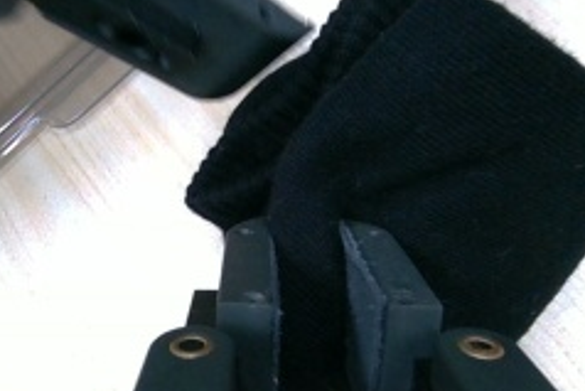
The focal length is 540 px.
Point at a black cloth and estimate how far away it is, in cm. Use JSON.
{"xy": [436, 131], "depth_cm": 8.9}
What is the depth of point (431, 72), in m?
0.09
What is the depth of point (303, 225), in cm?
9.5
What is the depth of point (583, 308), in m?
0.13
